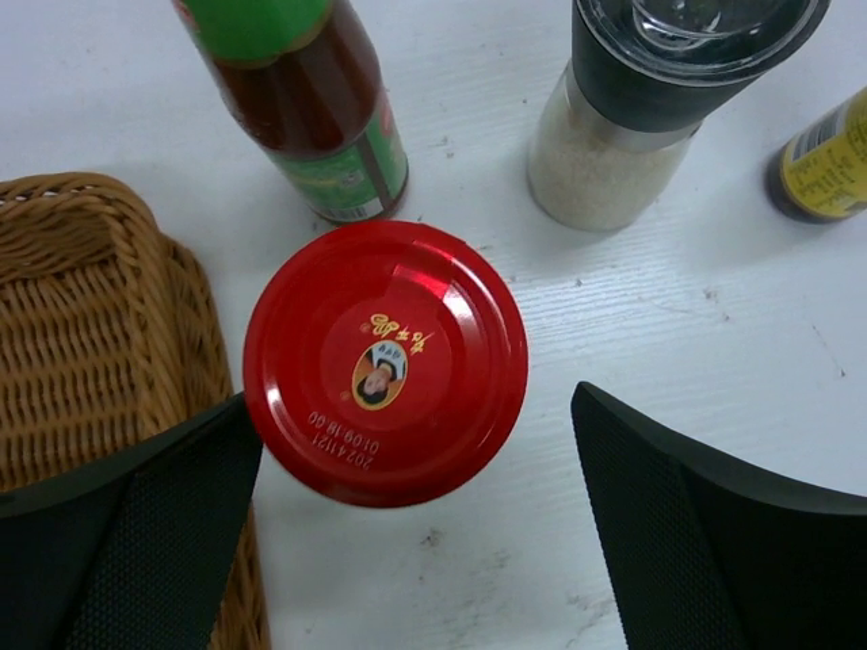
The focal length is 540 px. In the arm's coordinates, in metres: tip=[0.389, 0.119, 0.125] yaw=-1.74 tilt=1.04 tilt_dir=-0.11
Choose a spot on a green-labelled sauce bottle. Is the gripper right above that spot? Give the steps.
Green-labelled sauce bottle: at (319, 110)
Where the gripper would land: (417, 398)
Error right in the picture ≈ -0.028 m
Error up in the picture ≈ 0.087 m
Picture right, in the arm's axes = (cos(yaw), sin(yaw)) = (cos(-1.74), sin(-1.74)) = (-0.168, -0.986)
Picture up, in the arm's axes = (-sin(yaw), cos(yaw)) = (0.986, -0.168)
Move = error right × picture right + error up × picture up = -0.028 × (-0.168, -0.986) + 0.087 × (0.986, -0.168) = (0.090, 0.013) m
Target = tip + move = (0.389, 0.119) + (0.090, 0.013) = (0.479, 0.132) m
Distance to move = √(0.090² + 0.013²) = 0.091 m
Lined up (within 0.02 m)? 0.091 ≥ 0.02, so no
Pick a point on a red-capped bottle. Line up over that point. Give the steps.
Red-capped bottle: at (385, 359)
Where the gripper would land: (417, 398)
Error right in the picture ≈ -0.002 m
Error up in the picture ≈ 0.008 m
Picture right, in the arm's axes = (cos(yaw), sin(yaw)) = (cos(-1.74), sin(-1.74)) = (-0.168, -0.986)
Picture up, in the arm's axes = (-sin(yaw), cos(yaw)) = (0.986, -0.168)
Move = error right × picture right + error up × picture up = -0.002 × (-0.168, -0.986) + 0.008 × (0.986, -0.168) = (0.008, 0.001) m
Target = tip + move = (0.389, 0.119) + (0.008, 0.001) = (0.397, 0.120) m
Distance to move = √(0.008² + 0.001²) = 0.008 m
Lined up already (within 0.02 m)? 0.008 < 0.02, so yes
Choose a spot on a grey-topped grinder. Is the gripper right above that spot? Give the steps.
Grey-topped grinder: at (637, 122)
Where the gripper would land: (417, 398)
Error right in the picture ≈ 0.066 m
Error up in the picture ≈ 0.081 m
Picture right, in the arm's axes = (cos(yaw), sin(yaw)) = (cos(-1.74), sin(-1.74)) = (-0.168, -0.986)
Picture up, in the arm's axes = (-sin(yaw), cos(yaw)) = (0.986, -0.168)
Move = error right × picture right + error up × picture up = 0.066 × (-0.168, -0.986) + 0.081 × (0.986, -0.168) = (0.069, -0.079) m
Target = tip + move = (0.389, 0.119) + (0.069, -0.079) = (0.458, 0.040) m
Distance to move = √(0.069² + (-0.079)²) = 0.105 m
Lined up (within 0.02 m)? 0.105 ≥ 0.02, so no
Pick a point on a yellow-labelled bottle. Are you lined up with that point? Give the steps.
Yellow-labelled bottle: at (827, 169)
Where the gripper would land: (417, 398)
Error right in the picture ≈ 0.159 m
Error up in the picture ≈ 0.092 m
Picture right, in the arm's axes = (cos(yaw), sin(yaw)) = (cos(-1.74), sin(-1.74)) = (-0.168, -0.986)
Picture up, in the arm's axes = (-sin(yaw), cos(yaw)) = (0.986, -0.168)
Move = error right × picture right + error up × picture up = 0.159 × (-0.168, -0.986) + 0.092 × (0.986, -0.168) = (0.064, -0.172) m
Target = tip + move = (0.389, 0.119) + (0.064, -0.172) = (0.453, -0.053) m
Distance to move = √(0.064² + (-0.172)²) = 0.184 m
Lined up (within 0.02 m)? 0.184 ≥ 0.02, so no
